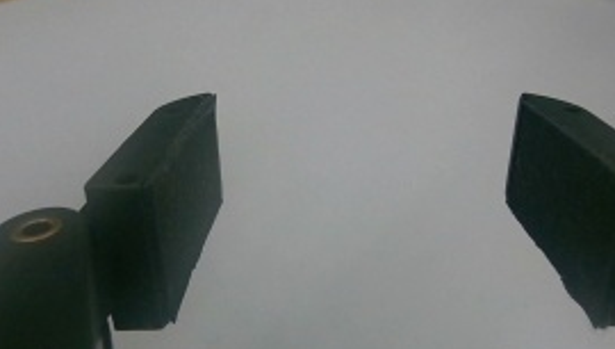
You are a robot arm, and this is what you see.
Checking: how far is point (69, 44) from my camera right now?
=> about 30 centimetres
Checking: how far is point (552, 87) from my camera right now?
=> about 30 centimetres
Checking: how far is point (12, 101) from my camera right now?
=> about 27 centimetres
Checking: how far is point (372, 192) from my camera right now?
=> about 23 centimetres
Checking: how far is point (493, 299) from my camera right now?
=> about 20 centimetres
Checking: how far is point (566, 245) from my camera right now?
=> about 9 centimetres
